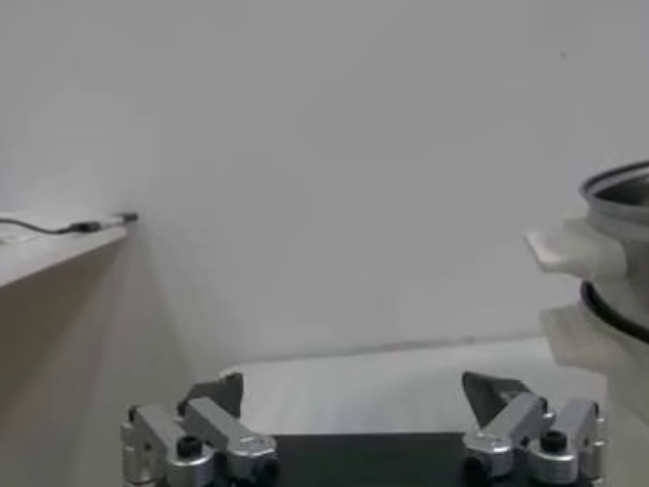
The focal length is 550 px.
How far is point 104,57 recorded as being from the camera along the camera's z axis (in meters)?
0.713

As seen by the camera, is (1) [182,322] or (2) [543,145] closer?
(2) [543,145]

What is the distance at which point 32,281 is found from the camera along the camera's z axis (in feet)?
2.688

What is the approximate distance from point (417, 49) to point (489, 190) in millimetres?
186

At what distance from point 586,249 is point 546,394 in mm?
297

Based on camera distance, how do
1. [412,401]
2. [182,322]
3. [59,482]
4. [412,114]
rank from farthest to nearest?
1. [59,482]
2. [182,322]
3. [412,114]
4. [412,401]

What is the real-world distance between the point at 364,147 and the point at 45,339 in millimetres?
574

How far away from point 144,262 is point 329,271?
0.876 ft

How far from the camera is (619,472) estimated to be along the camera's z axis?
1.156 feet

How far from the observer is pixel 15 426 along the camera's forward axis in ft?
2.951

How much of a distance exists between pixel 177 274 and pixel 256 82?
286mm

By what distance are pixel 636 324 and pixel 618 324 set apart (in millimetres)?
14

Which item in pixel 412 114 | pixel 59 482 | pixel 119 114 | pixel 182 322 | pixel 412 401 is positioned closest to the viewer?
pixel 412 401

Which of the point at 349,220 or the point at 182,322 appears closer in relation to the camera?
the point at 349,220

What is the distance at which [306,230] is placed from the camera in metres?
0.719

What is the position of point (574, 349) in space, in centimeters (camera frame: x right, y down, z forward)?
(15.2, 6.4, 33.2)

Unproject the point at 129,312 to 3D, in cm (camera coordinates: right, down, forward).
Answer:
(-28.7, 10.1, 80.3)

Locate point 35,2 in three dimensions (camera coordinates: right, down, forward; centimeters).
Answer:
(-37.6, -31.4, 71.2)

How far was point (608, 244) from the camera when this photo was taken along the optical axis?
1.000 feet

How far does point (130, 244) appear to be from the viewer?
77.3cm

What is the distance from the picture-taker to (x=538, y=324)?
690 millimetres

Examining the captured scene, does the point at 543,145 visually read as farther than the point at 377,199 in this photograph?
No

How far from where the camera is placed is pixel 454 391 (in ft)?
1.953
